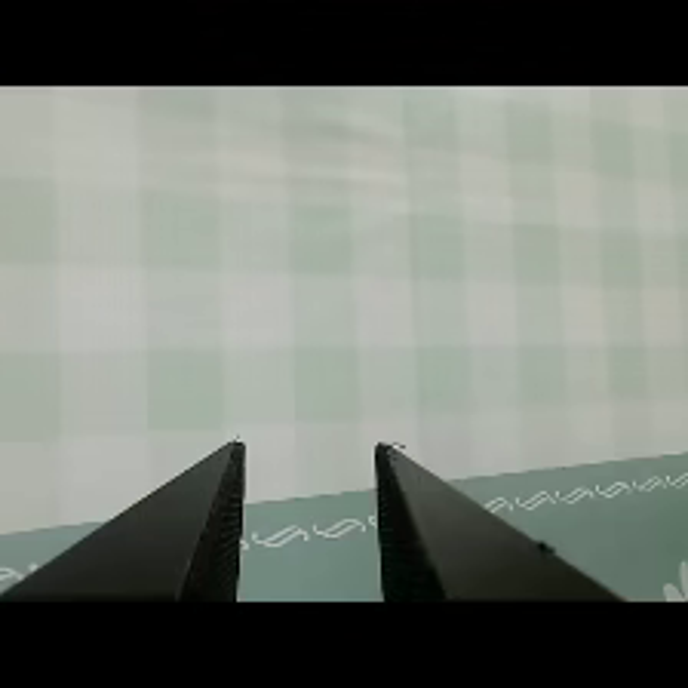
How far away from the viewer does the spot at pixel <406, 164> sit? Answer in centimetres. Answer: About 42.7 centimetres
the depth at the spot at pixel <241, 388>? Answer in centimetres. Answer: About 36.9 centimetres
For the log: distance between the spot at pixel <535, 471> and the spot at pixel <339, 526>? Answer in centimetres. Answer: About 14.1 centimetres
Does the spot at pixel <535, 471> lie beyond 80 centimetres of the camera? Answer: Nope
